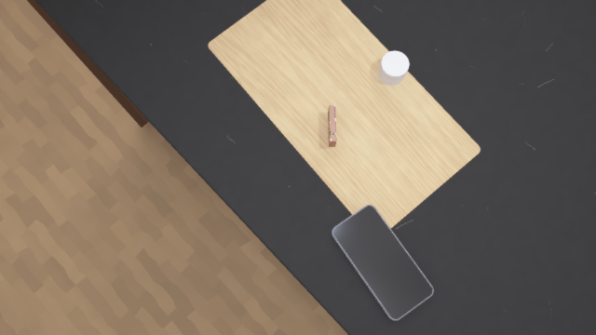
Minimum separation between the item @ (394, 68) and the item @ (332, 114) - 0.091m
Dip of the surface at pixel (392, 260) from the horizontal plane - 0 deg
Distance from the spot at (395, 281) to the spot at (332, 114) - 0.256m
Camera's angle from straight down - 14 deg
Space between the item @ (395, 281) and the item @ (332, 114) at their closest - 0.100m
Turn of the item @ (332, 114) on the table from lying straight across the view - 90 deg
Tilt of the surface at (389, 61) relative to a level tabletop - 0 deg
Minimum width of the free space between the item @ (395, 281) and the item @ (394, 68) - 0.194m
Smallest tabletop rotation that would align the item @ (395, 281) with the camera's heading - 34 deg
